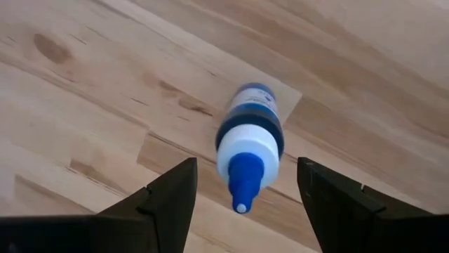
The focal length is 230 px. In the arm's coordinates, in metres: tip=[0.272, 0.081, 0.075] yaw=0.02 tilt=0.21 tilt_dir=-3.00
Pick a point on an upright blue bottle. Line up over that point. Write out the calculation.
Upright blue bottle: pixel (250, 143)
Where the gripper would land: (250, 165)
Error right in the image ≈ 0.000 m
Error up in the image ≈ 0.017 m
Image right, in the arm's axes = (cos(yaw), sin(yaw)) = (cos(0.02), sin(0.02)) = (1.000, 0.020)
Image up, in the arm's axes = (-sin(yaw), cos(yaw)) = (-0.020, 1.000)
Move = error right * image right + error up * image up = 0.000 * (1.000, 0.020) + 0.017 * (-0.020, 1.000) = (0.000, 0.017) m
Goal = tip + move = (0.272, 0.081) + (0.000, 0.017) = (0.272, 0.098) m
Length of the move = sqrt(0.000^2 + 0.017^2) = 0.017 m
Already lined up (within 0.02 m)? 0.017 < 0.02, so yes
